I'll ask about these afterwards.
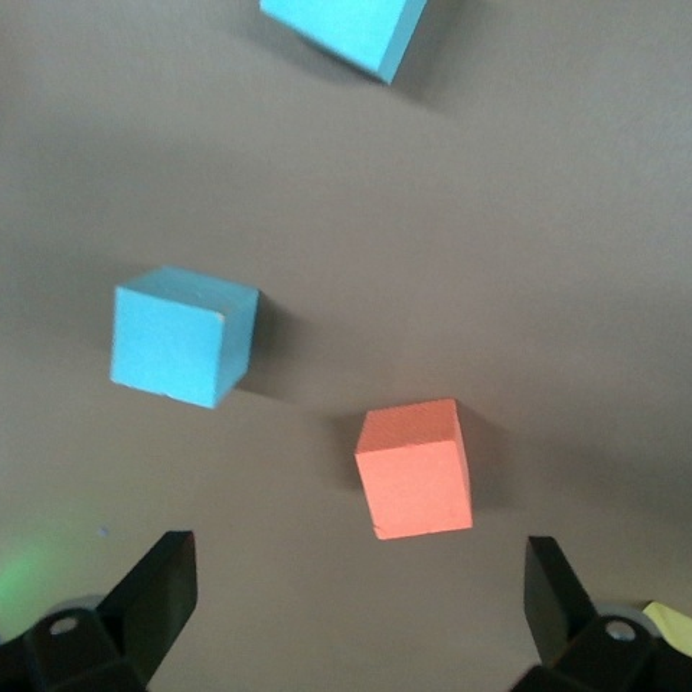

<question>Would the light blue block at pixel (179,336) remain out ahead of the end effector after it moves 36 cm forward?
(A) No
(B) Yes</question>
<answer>A</answer>
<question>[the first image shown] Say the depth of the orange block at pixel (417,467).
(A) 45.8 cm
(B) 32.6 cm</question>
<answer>B</answer>
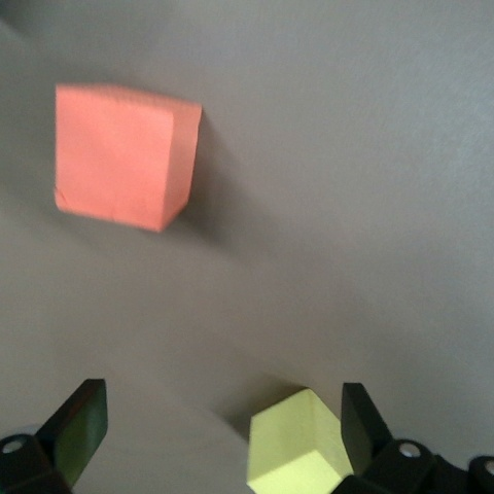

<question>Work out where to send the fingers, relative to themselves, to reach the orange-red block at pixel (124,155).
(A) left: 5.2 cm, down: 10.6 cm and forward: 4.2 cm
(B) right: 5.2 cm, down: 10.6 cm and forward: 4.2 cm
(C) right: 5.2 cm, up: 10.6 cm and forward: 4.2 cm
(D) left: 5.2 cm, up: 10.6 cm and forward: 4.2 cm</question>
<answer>D</answer>
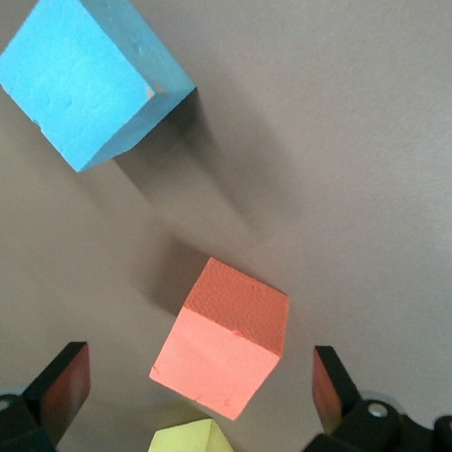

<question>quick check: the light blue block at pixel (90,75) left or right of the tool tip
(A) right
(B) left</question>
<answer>B</answer>
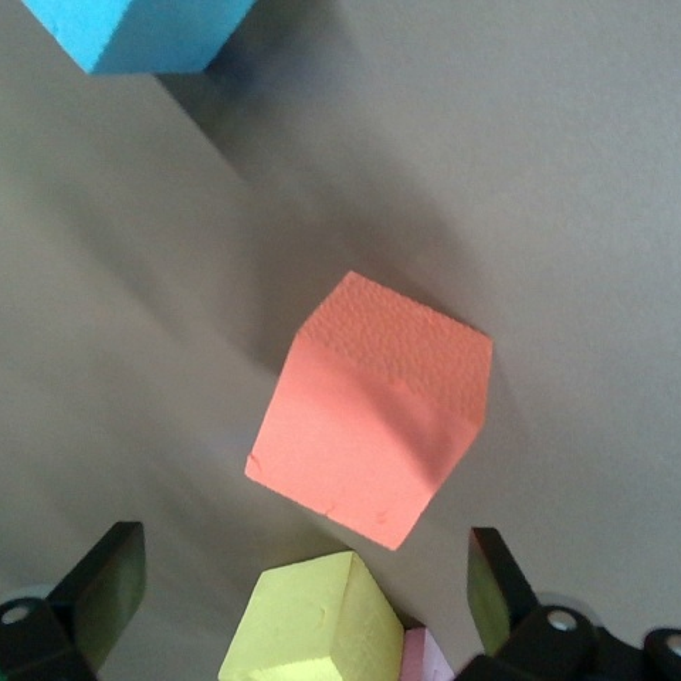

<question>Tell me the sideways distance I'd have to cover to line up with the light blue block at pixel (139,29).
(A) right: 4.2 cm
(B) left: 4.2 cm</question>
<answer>B</answer>
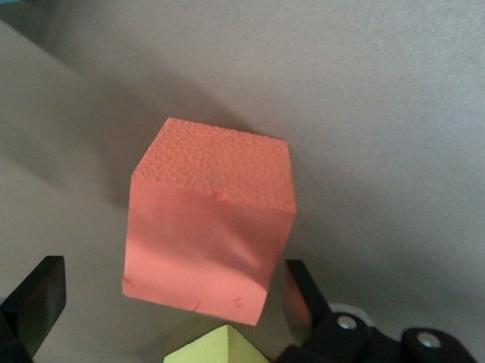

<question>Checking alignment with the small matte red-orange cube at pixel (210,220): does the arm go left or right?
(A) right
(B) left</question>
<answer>A</answer>
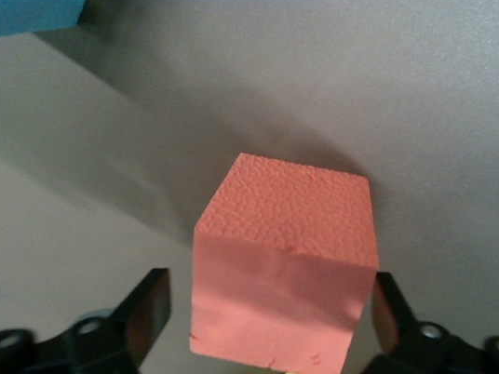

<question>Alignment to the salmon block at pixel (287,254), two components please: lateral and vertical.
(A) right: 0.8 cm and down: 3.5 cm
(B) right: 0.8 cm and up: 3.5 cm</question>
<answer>B</answer>
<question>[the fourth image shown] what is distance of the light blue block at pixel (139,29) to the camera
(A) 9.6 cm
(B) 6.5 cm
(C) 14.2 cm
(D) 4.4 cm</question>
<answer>C</answer>
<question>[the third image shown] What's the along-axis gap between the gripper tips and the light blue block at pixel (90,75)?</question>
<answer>1.3 cm</answer>
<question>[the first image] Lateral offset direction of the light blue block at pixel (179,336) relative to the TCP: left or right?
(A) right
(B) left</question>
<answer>B</answer>
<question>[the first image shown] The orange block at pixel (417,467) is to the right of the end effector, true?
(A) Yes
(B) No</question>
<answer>A</answer>
